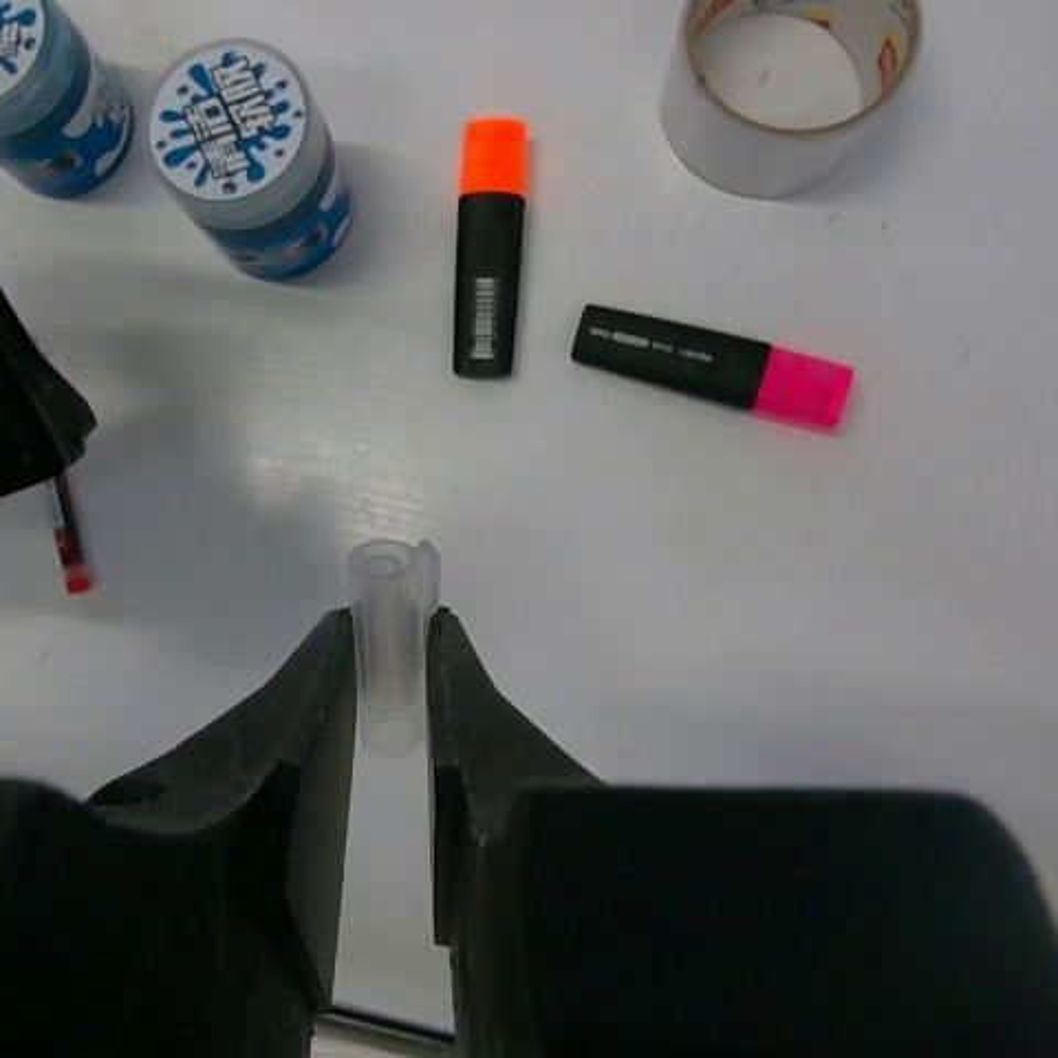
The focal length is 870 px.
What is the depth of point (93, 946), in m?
0.042
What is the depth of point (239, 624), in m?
0.358
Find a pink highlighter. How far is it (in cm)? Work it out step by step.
Location: (781, 384)
Opposite edges: (581, 327), (844, 402)
Size in the image = √((844 − 581)² + (402 − 327)²) = 273 px
Actual size ≈ 10.3 cm
Distance = focal length × actual size ÷ size in the image = 870 × 10.3 ÷ 273 = 32.8 cm
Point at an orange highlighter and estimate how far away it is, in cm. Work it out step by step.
Location: (497, 142)
Opposite edges: (480, 379), (498, 117)
Size in the image = √((498 − 480)² + (379 − 117)²) = 263 px
Actual size ≈ 10.8 cm
Distance = focal length × actual size ÷ size in the image = 870 × 10.8 ÷ 263 = 35.7 cm
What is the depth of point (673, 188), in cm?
35.4
